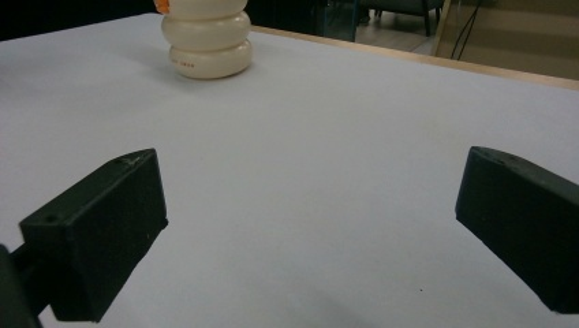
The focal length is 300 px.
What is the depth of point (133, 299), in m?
0.141
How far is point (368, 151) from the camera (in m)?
0.234
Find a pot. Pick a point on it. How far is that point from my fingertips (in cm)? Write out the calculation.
Where the fingertips would meet: pixel (312, 181), depth ≈ 11.2 cm
Pot: pixel (208, 41), depth ≈ 32.3 cm
Ahead = object depth - fingertip depth = 32.3 - 11.2 = 21.1 cm
Right of the fingertips ≈ -9.7 cm
Down from the fingertips ≈ -14.0 cm
Total distance = sqrt(ahead^2 + right^2 + down^2) = sqrt(21.1^2 + (-9.7)^2 + (-14.0)^2) = 27.1 cm
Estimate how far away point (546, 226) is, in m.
0.066
